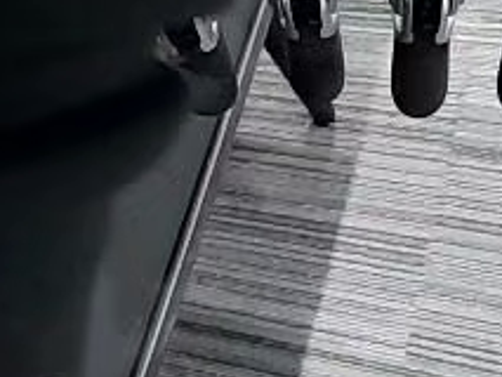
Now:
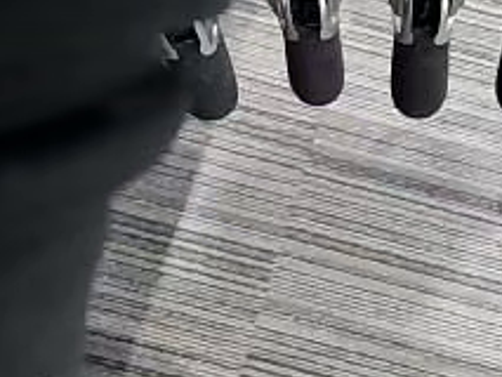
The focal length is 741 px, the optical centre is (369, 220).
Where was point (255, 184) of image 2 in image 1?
[405, 180]
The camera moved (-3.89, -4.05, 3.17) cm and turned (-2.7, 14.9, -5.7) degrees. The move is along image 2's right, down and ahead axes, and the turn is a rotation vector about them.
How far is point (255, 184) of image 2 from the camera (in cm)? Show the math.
Match in image 1: (405, 180)
Lens distortion: small
Corrected for the turn = (405, 180) rotated by (2.7, -14.9, 5.7) degrees = (216, 138)
Disparity in y = 138 − 184 = -46 px
Pixels from centre = 138 − 220 = -82 px
Depth = (focal length × move down − pixels from centre × move ahead) / disparity = (741 × (-4.05) − (-82) × 3.17) / (-46) = (-3001.05 − (-259.94)) / (-46) = -2741.11 / (-46) = 59.6 cm
